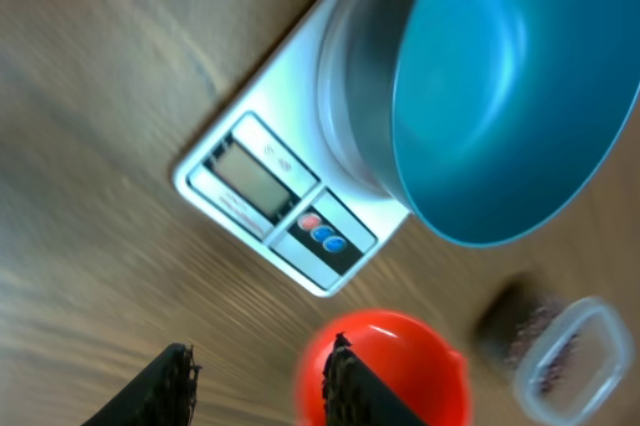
1. What's the camera depth reading for the blue bowl at column 521, row 70?
25.4 centimeters
2. For alignment with the blue bowl at column 521, row 70, how much vertical motion in the tool frame does the gripper need?
up: 4.9 centimeters
3. For alignment with the blue bowl at column 521, row 70, is a left correction of the hand required? (Y/N)
N
4. Lateral offset, tool tip to the white scale at column 272, row 174?
right: 0.5 centimeters
